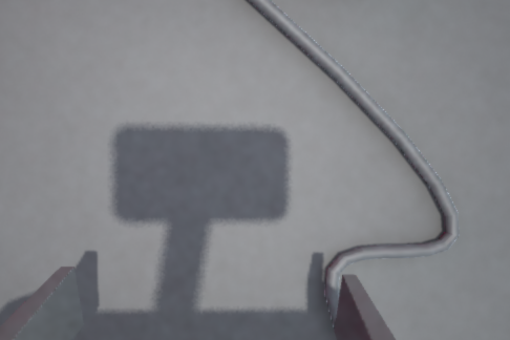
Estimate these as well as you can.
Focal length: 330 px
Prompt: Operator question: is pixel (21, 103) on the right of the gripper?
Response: Nope.

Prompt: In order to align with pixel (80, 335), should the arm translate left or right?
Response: left

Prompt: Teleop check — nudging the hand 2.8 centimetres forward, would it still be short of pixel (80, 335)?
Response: Nope.

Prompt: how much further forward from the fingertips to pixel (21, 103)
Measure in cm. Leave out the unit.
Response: 3.6

